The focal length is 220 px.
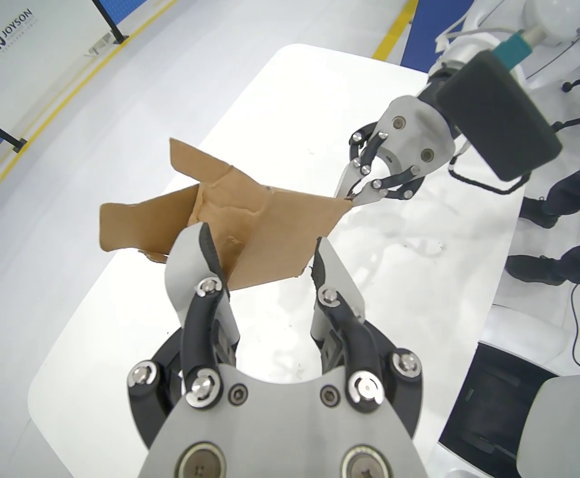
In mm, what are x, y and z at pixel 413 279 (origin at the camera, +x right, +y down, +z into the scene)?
(198, 53, 324)

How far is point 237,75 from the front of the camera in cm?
156.9

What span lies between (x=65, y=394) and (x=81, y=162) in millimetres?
1829

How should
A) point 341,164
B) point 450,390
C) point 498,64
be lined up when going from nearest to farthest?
point 498,64 → point 450,390 → point 341,164

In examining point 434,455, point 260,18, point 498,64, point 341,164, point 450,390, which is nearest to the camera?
point 498,64

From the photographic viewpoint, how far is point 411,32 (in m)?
0.964

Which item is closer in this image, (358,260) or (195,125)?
(358,260)

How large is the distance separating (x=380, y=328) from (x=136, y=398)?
0.317 m

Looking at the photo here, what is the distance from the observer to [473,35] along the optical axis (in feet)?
0.519

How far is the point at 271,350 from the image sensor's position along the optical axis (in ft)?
1.051

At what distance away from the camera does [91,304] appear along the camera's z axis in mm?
381

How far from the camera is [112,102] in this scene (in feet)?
5.530

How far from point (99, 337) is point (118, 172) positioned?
1.475 m

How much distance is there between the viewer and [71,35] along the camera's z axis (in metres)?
1.652

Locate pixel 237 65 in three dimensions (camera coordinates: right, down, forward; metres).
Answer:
(-0.346, -1.372, 1.606)

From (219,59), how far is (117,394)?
218.4cm

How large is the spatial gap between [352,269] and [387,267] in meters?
0.053

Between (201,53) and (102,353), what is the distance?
2.282 meters

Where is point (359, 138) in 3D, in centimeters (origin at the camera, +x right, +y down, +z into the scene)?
(7.3, -10.0, 20.3)

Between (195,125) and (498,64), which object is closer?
(498,64)

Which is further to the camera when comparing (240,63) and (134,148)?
(240,63)

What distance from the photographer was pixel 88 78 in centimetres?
187.3

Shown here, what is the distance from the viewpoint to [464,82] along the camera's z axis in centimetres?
10.1
